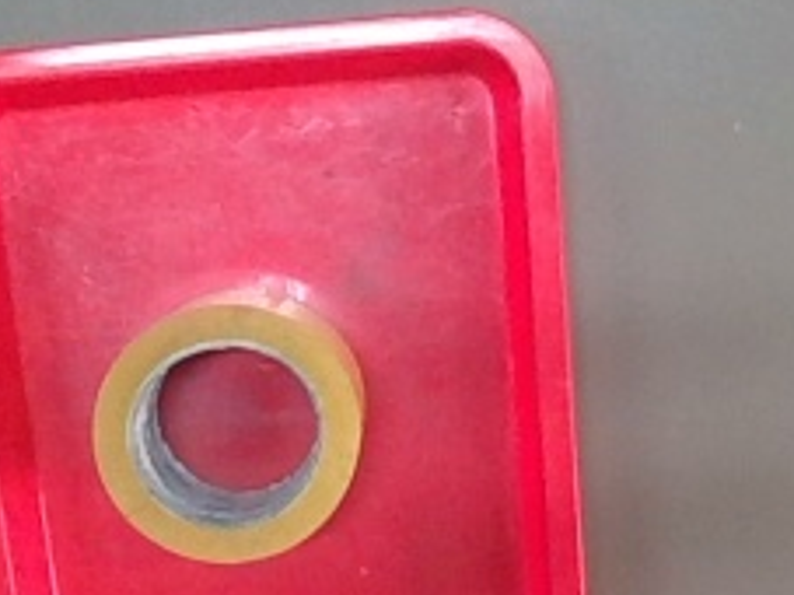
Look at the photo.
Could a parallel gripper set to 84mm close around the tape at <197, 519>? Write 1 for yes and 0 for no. 0
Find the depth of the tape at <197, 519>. Maybe 22.7in.
